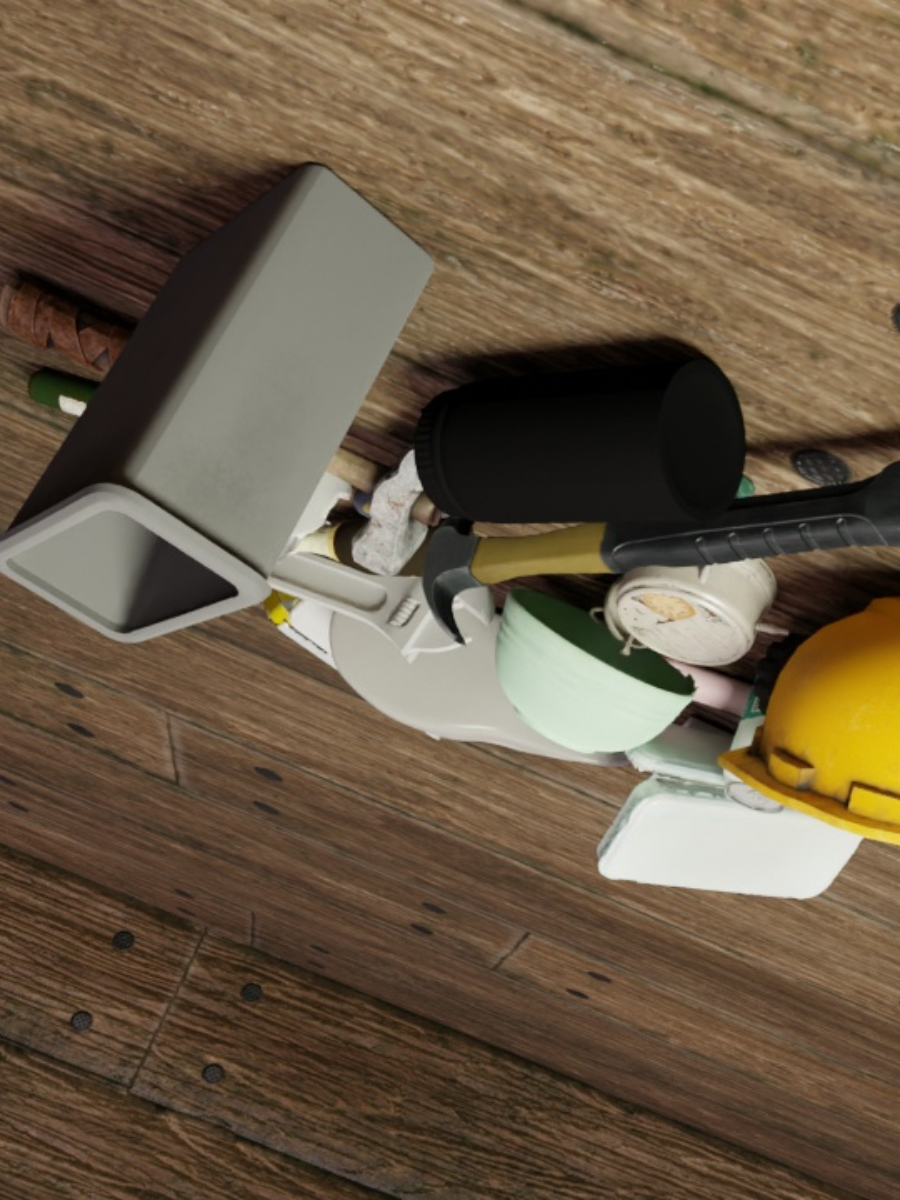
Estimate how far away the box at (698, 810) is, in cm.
117.3
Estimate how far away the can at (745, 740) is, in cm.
109.9
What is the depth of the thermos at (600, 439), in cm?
87.4
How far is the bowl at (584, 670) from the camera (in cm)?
108.0
